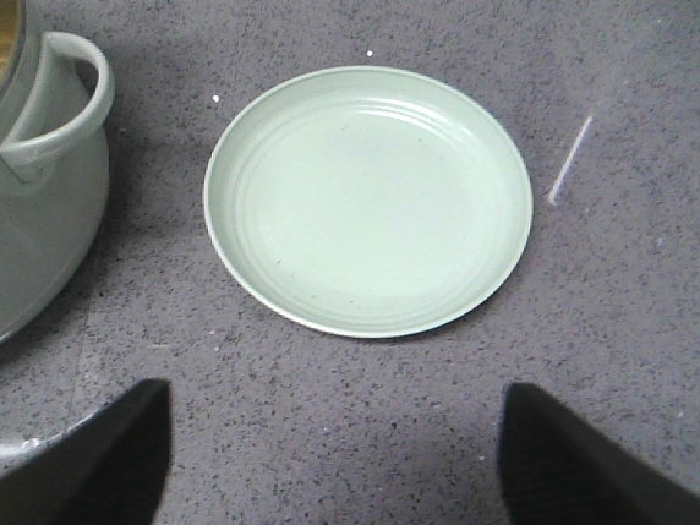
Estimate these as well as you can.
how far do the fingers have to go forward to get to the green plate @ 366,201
28.2 cm or so.

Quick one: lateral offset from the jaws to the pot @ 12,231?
15.4 cm left, more or less.

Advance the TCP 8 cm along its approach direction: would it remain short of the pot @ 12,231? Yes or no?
Yes.

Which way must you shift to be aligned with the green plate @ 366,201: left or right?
Right, I think.

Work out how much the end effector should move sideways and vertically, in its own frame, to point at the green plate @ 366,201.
The gripper should go 1.9 cm right and 2.6 cm down.

